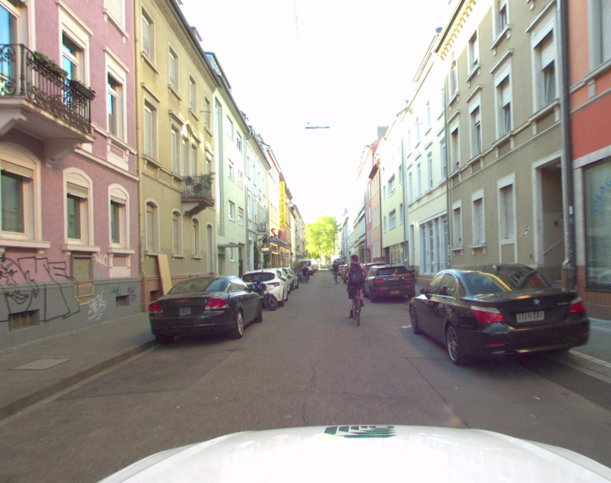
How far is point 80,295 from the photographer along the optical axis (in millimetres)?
11161

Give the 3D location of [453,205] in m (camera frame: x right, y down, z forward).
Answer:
(6.73, -1.59, 18.67)

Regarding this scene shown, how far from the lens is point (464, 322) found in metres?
5.86

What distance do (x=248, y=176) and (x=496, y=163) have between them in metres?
25.1

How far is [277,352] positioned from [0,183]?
6079mm

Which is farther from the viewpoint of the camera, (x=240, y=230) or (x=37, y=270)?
(x=240, y=230)

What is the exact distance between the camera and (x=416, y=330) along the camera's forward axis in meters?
9.03

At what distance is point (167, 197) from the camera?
1753 cm

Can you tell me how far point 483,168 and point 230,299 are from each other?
10.7 metres

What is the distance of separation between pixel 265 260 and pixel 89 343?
34855 mm

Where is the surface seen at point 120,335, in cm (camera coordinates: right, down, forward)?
(-406, 209, 1000)

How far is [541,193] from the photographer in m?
10.9

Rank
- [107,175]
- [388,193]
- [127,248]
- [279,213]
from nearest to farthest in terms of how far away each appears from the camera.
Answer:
[107,175] < [127,248] < [388,193] < [279,213]

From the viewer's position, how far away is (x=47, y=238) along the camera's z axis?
1005 centimetres

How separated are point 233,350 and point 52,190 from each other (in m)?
5.71

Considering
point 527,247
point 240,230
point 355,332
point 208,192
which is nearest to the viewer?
point 355,332

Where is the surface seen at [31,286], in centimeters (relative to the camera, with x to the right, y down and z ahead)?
(-551, 94, 942)

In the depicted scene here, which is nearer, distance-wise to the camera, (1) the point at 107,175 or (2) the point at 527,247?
(2) the point at 527,247

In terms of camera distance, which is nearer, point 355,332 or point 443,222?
point 355,332

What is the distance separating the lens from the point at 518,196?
12273 millimetres

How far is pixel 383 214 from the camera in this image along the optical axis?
39.6 m

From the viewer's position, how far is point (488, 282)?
587 cm

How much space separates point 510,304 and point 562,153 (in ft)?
20.7
